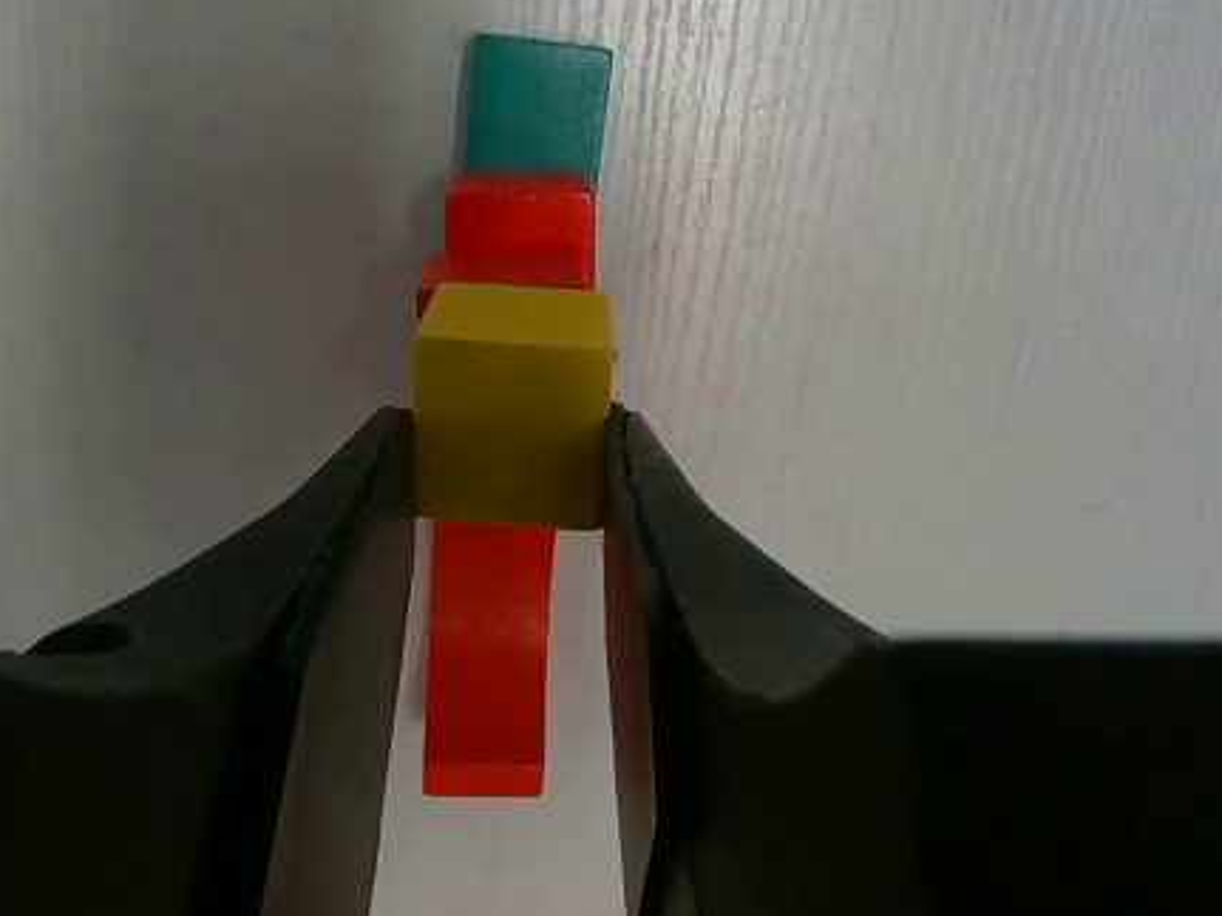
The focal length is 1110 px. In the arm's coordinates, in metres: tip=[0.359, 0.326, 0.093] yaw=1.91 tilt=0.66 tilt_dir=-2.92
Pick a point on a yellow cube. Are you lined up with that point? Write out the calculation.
Yellow cube: pixel (514, 395)
Spot straight below the gripper: (512, 435)
Offset right in the picture: about 0.000 m
Offset up in the picture: about 0.009 m
Picture right, in the arm's axes = (cos(yaw), sin(yaw)) = (cos(1.91), sin(1.91)) = (-0.333, 0.943)
Picture up, in the arm's axes = (-sin(yaw), cos(yaw)) = (-0.943, -0.333)
Move = offset right * picture right + offset up * picture up = 0.000 * (-0.333, 0.943) + 0.009 * (-0.943, -0.333) = (-0.008, -0.003) m
Goal = tip + move = (0.359, 0.326) + (-0.008, -0.003) = (0.351, 0.323) m
Distance to move = sqrt((-0.008)^2 + (-0.003)^2) = 0.009 m
Lined up (within 0.02 m)? 0.009 < 0.02, so yes
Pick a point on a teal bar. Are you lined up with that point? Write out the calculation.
Teal bar: pixel (540, 103)
Spot straight below the gripper: (512, 435)
Offset right in the picture: about 0.009 m
Offset up in the picture: about 0.040 m
Picture right, in the arm's axes = (cos(yaw), sin(yaw)) = (cos(1.91), sin(1.91)) = (-0.333, 0.943)
Picture up, in the arm's axes = (-sin(yaw), cos(yaw)) = (-0.943, -0.333)
Move = offset right * picture right + offset up * picture up = 0.009 * (-0.333, 0.943) + 0.040 * (-0.943, -0.333) = (-0.041, -0.005) m
Goal = tip + move = (0.359, 0.326) + (-0.041, -0.005) = (0.318, 0.321) m
Distance to move = sqrt((-0.041)^2 + (-0.005)^2) = 0.041 m
Lined up (within 0.02 m)? 0.041 >= 0.02, so no
